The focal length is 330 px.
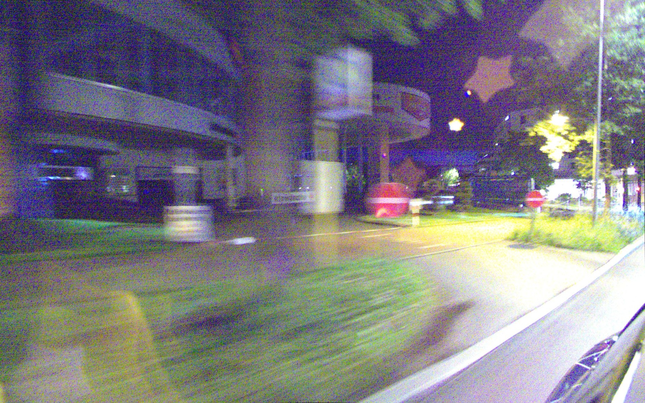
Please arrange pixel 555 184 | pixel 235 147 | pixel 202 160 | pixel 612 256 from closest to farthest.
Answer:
pixel 612 256 → pixel 235 147 → pixel 202 160 → pixel 555 184

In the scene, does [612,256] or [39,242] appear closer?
[39,242]

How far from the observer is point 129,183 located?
33964mm

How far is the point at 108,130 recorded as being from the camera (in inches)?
883

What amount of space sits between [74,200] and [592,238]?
37624 millimetres

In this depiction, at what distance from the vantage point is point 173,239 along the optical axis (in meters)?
8.26

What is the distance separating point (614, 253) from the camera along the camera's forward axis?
9041mm

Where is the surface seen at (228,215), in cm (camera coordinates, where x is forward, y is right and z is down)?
(2054, -554, 106)

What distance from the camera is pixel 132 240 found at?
25.1 ft

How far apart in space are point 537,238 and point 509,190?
802 inches

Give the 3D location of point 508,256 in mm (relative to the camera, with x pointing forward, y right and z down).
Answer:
(8114, 4620, 1375)

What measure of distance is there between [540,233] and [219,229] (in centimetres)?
1084

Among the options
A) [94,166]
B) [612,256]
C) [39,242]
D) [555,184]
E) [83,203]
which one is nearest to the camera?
[39,242]

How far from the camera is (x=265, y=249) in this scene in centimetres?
780

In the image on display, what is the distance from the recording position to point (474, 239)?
10387 mm

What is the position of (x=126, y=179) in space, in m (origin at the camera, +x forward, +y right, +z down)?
(33.78, -19.44, -1.73)

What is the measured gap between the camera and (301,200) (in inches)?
1227

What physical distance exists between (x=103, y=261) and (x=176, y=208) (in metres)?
2.26

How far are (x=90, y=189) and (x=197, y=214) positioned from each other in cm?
3445

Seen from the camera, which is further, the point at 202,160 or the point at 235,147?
the point at 202,160

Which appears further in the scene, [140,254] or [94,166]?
[94,166]

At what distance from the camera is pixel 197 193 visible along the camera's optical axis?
41296 mm

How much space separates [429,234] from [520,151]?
217 feet
